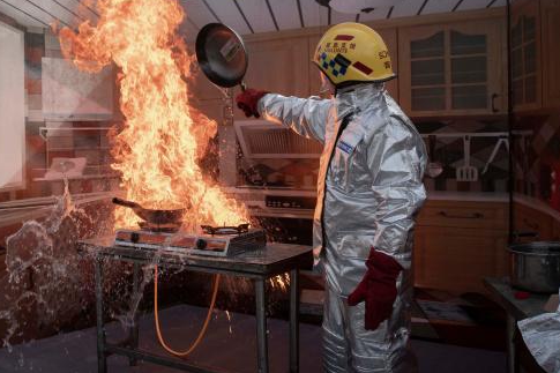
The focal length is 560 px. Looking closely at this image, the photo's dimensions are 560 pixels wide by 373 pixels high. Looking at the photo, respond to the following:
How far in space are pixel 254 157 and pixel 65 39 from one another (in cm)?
239

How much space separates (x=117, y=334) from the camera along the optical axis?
17.3 ft

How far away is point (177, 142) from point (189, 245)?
1.56m

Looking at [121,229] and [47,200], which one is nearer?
[121,229]

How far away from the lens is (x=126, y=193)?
513cm

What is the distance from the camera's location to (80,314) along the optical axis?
5.26 metres

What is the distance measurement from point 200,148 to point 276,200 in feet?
3.29

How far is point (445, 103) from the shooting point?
5.60m

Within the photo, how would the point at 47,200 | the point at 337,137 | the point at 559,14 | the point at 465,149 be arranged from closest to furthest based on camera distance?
the point at 337,137
the point at 559,14
the point at 47,200
the point at 465,149

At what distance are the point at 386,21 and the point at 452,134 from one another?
1316 mm

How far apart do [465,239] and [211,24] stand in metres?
3.22

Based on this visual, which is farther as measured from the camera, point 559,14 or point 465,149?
point 465,149

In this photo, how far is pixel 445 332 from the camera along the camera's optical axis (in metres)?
5.11

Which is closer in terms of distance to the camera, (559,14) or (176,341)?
(559,14)

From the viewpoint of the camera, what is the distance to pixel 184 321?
581cm

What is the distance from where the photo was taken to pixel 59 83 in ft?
15.9

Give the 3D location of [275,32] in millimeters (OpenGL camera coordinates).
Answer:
(-52, 1621, -5821)

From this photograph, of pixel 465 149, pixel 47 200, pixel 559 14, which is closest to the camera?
pixel 559 14

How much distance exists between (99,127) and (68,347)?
6.56 ft

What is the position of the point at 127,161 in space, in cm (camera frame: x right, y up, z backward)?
(-145, 24, -519)

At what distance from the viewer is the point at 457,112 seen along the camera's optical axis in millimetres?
5508

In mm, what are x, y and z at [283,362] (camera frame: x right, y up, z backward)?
(16, -1423, -4699)

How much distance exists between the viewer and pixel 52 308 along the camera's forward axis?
16.5ft
